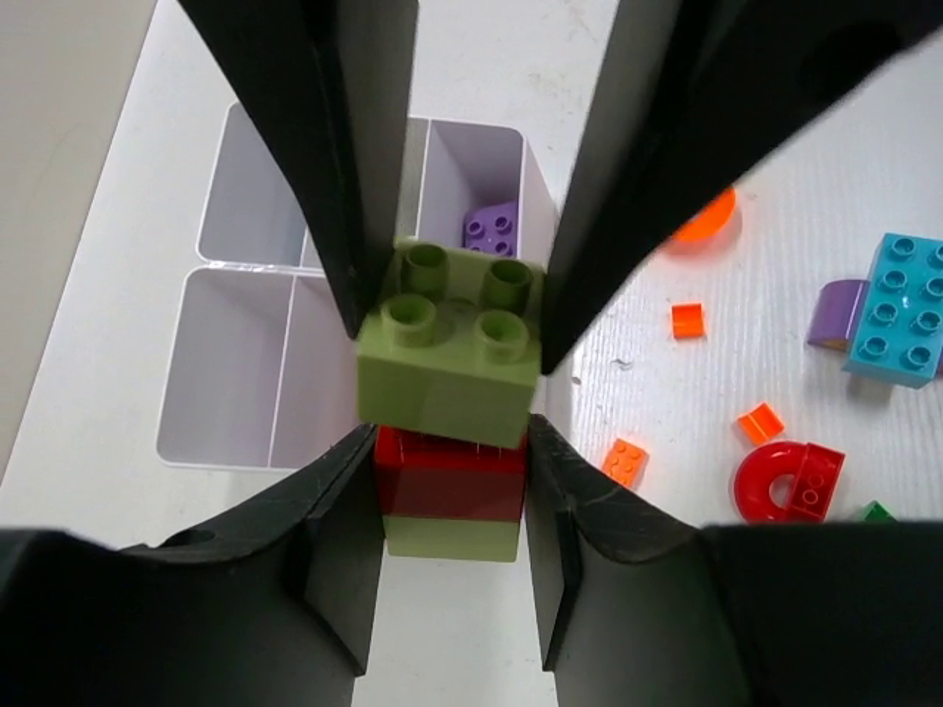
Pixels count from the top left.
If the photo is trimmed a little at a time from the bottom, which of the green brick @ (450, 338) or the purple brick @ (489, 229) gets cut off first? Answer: the green brick
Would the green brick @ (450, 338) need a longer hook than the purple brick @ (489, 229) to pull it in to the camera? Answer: no
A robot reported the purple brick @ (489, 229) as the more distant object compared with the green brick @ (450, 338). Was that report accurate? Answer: yes
